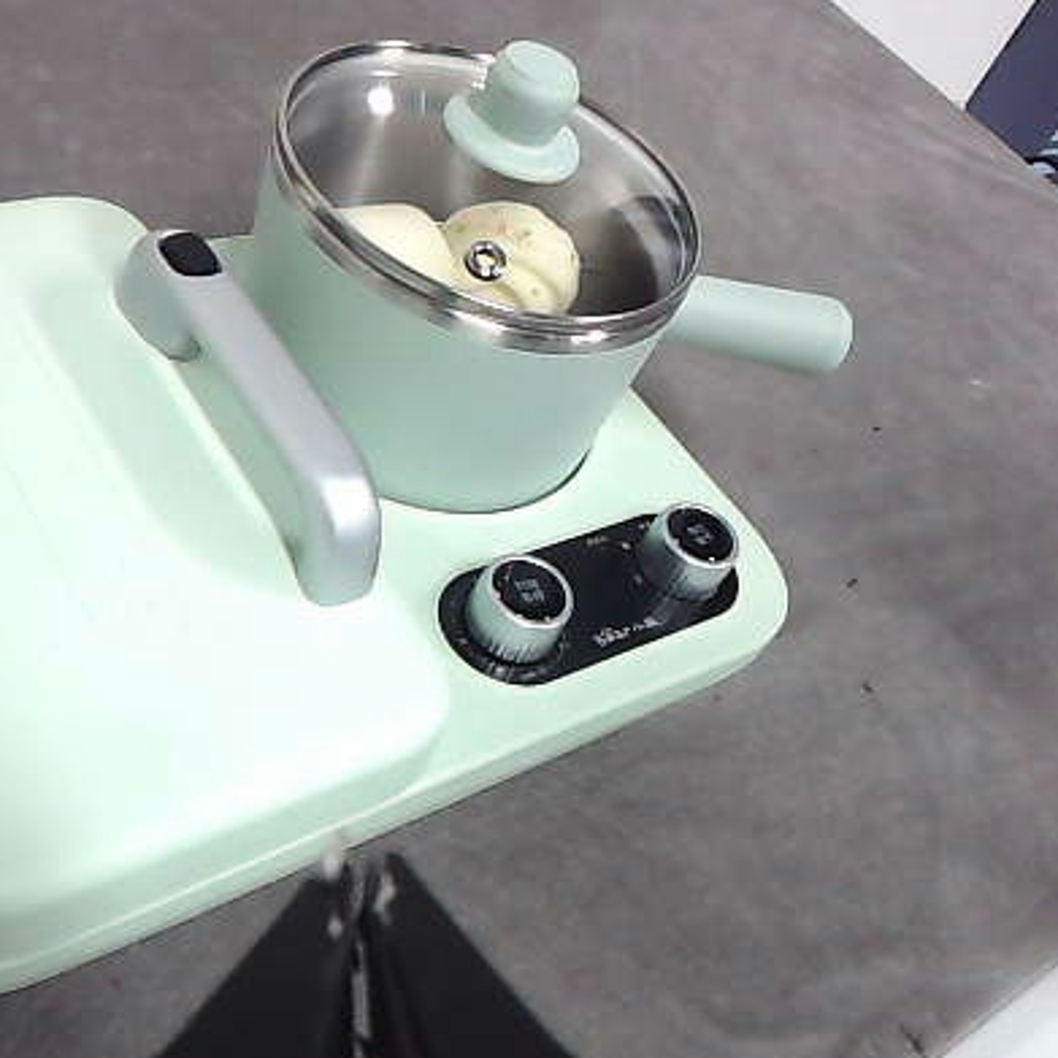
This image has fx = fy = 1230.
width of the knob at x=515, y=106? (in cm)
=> 4.4 cm.
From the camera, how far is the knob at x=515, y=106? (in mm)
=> 400 mm.
